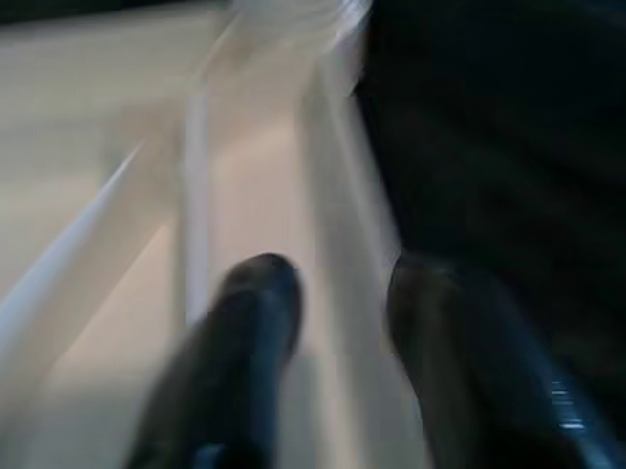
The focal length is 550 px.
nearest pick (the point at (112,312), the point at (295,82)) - The point at (112,312)
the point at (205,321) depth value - 7.7 centimeters
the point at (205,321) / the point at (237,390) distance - 1.8 centimeters
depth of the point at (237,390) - 6.2 centimeters
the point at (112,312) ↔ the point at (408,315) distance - 9.5 centimeters
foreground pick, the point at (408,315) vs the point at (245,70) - The point at (408,315)
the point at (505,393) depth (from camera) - 6.0 centimeters
